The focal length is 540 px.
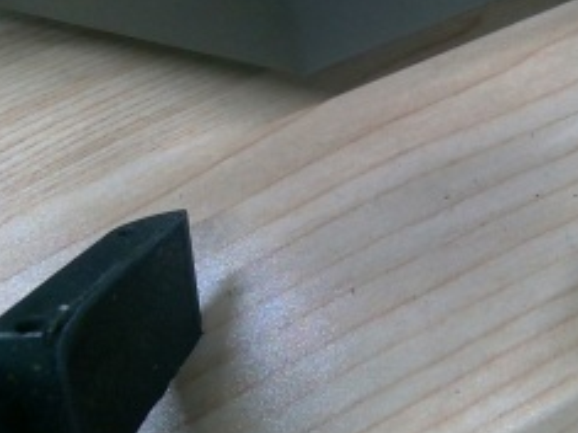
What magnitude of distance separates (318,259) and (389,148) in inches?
1.76

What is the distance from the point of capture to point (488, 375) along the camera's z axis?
111mm

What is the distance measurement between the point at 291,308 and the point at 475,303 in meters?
0.043

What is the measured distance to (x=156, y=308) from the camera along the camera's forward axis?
0.269 feet

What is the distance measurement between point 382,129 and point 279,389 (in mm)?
80

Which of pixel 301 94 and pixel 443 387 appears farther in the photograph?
pixel 301 94

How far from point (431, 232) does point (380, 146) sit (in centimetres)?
3.2

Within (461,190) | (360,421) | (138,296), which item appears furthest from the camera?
(461,190)

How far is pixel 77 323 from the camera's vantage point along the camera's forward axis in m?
0.066

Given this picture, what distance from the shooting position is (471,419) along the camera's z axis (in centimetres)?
10.5

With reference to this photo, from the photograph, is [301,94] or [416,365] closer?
[416,365]

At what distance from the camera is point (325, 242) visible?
0.128m

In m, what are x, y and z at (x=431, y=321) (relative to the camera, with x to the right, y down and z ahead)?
(0.032, 0.024, 0.118)

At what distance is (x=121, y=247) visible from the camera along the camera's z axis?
8.1 cm

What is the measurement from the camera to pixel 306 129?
0.154m

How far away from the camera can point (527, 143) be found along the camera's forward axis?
5.85 inches

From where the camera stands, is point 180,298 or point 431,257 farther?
point 431,257

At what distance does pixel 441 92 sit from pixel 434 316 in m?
0.076

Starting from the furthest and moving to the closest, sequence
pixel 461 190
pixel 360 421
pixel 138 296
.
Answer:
pixel 461 190, pixel 360 421, pixel 138 296

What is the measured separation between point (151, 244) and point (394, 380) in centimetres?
6.0

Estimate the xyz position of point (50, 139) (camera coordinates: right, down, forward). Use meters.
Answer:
(-0.062, -0.021, 0.154)

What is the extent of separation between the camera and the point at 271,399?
11.1 centimetres

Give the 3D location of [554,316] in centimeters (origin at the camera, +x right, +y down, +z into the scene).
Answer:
(6.4, 2.4, 12.1)
